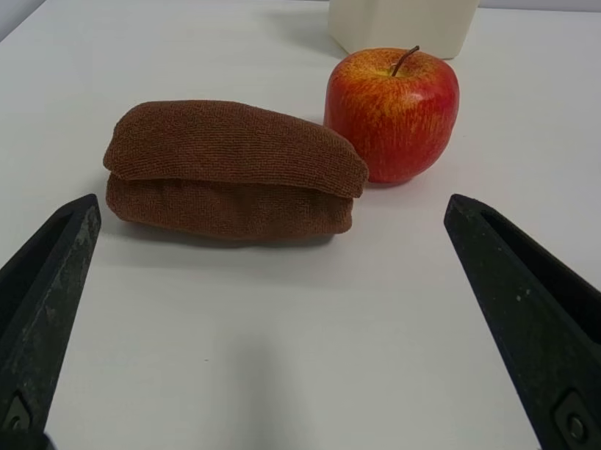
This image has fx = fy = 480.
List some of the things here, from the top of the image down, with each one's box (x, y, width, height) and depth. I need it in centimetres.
red apple: [324, 47, 135, 137]; 25.4 cm
brown folded cloth: [104, 101, 264, 139]; 21.7 cm

